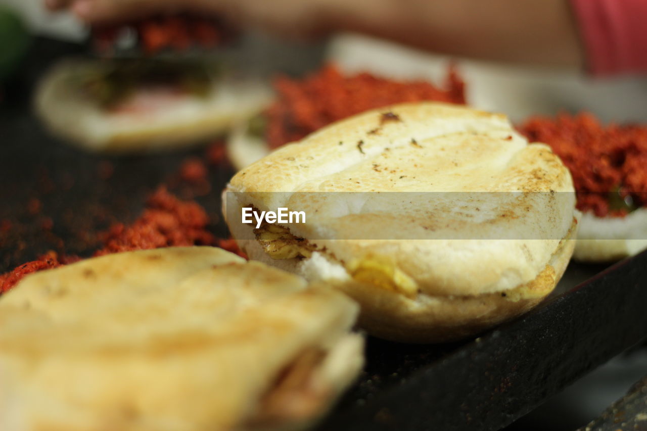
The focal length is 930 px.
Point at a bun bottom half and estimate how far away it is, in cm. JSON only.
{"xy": [424, 308], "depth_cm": 26.1}
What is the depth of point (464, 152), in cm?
30.6
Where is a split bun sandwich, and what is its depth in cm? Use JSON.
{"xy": [415, 219], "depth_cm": 26.6}
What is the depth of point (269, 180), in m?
0.281
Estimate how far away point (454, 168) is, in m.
0.296
